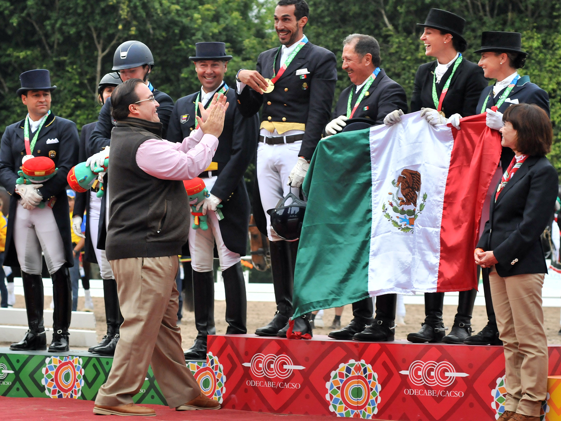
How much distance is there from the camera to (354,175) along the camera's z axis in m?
11.0

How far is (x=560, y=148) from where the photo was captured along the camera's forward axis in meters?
41.9

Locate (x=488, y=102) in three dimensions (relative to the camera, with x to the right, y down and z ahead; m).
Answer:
(1.47, -0.76, 10.24)

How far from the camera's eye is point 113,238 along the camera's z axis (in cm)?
993

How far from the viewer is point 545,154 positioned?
9.12 m

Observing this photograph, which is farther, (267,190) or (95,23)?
(95,23)

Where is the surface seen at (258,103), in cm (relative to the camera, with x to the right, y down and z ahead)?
(-17, -86, 1169)

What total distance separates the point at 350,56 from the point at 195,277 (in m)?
2.37

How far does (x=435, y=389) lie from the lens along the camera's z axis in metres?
9.68

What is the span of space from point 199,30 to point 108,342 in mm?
39121

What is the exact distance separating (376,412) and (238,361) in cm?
146

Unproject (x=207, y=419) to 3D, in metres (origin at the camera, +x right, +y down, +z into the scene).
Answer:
(-0.49, 1.40, 9.71)

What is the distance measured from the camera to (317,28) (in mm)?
50336

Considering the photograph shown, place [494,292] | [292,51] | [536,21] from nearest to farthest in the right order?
1. [494,292]
2. [292,51]
3. [536,21]

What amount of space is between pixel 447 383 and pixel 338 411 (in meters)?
0.96

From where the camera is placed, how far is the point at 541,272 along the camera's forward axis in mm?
8872

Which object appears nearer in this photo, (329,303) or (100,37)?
(329,303)

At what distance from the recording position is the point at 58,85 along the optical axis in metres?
48.1

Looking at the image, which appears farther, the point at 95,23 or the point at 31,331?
the point at 95,23

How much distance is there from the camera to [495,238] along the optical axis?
9093mm

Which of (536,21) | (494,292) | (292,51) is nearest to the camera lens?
(494,292)

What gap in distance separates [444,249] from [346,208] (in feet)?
3.43

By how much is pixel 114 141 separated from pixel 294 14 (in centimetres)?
206
